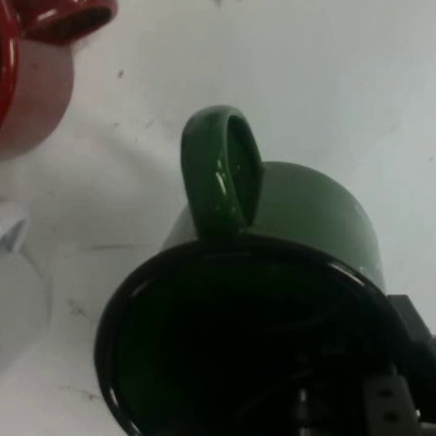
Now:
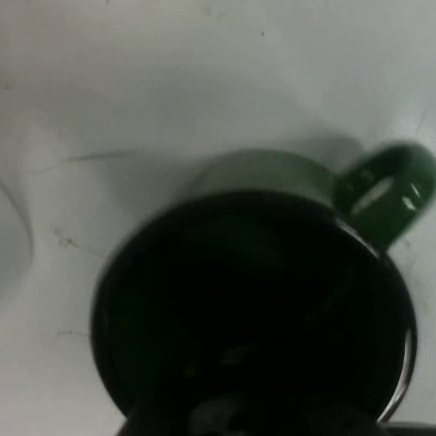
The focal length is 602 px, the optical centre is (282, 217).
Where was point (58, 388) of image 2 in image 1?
[53, 434]
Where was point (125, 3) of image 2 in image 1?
[144, 142]
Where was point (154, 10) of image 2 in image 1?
[164, 148]
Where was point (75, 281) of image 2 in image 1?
[80, 343]
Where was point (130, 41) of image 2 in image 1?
[145, 167]
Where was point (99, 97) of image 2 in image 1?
[117, 204]
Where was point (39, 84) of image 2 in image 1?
[74, 193]
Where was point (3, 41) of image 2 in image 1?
[52, 162]
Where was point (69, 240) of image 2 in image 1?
[79, 310]
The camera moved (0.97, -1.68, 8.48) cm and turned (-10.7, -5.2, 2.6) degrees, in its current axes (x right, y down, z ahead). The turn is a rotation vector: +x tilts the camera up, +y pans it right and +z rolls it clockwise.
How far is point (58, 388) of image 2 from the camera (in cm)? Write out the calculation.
In image 1: (53, 434)
Lens distortion: small
Corrected for the turn = (53, 434) rotated by (10.7, 5.2, -2.6) degrees = (130, 317)
Parallax in x = 130 - 58 = 72 px
Pixels from centre = 130 - 282 = -152 px
Depth = (focal length * move right - pixels from centre * move ahead) / parallax = (602 * 0.97 - (-152) * 8.48) / 72 = (583.94 - (-1288.96)) / 72 = 1872.9 / 72 = 26.0 cm
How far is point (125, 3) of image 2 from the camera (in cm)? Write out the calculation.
In image 1: (144, 142)
Lens distortion: small
Corrected for the turn = (144, 142) rotated by (10.7, 5.2, -2.6) degrees = (190, 31)
Parallax in x = 190 - 125 = 65 px
Pixels from centre = 190 - 282 = -92 px
Depth = (focal length * move right - pixels from centre * move ahead) / parallax = (602 * 0.97 - (-92) * 8.48) / 65 = (583.94 - (-780.16)) / 65 = 1364.1 / 65 = 21.0 cm
